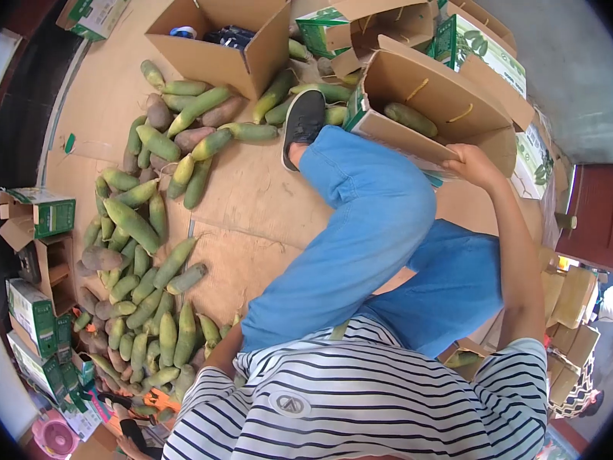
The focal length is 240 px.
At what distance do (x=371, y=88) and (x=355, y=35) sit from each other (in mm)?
325

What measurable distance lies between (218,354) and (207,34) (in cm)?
94.6

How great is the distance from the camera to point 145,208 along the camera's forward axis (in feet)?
2.063

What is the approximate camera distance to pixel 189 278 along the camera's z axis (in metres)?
0.667

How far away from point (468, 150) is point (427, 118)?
8.81 inches

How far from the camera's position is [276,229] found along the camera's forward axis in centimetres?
70.7

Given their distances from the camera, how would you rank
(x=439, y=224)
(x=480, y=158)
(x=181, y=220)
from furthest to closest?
(x=181, y=220), (x=439, y=224), (x=480, y=158)

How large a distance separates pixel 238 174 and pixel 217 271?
12.51 inches

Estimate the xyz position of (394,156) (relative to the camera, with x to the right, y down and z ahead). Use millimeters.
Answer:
(124, -103, 305)

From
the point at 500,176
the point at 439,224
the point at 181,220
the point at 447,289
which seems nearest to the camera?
the point at 500,176

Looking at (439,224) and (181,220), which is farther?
(181,220)

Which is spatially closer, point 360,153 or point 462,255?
point 360,153

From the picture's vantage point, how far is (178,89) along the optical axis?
59.3 cm

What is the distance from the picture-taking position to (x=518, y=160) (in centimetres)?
62.4

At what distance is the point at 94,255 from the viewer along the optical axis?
529mm

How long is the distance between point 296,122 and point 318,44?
0.289 m

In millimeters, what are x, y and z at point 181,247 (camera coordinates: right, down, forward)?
(-397, 56, 671)

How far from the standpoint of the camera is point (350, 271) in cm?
29.3

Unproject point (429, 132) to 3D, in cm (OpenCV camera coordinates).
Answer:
(31.3, -24.5, 50.4)

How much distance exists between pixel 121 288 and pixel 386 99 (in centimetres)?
99.1

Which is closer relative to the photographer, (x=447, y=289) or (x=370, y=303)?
(x=447, y=289)

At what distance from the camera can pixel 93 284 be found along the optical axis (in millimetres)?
696

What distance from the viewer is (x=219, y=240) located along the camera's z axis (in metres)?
0.705
